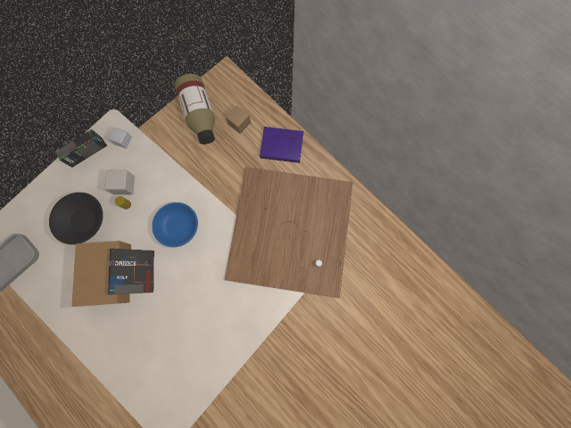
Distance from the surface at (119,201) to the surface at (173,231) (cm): 11 cm
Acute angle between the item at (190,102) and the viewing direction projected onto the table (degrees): 19°
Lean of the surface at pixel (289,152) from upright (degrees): 90°
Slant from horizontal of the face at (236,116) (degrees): 0°
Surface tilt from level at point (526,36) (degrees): 90°
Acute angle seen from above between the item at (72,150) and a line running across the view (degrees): 36°
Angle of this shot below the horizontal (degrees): 77°
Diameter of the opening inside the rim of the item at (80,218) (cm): 9 cm
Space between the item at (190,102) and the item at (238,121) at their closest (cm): 2 cm
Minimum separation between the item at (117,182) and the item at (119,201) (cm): 1 cm
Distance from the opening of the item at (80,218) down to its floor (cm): 2 cm
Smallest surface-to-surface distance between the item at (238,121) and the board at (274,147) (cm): 3 cm
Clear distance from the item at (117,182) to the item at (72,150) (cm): 6 cm
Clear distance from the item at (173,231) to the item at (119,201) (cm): 6 cm
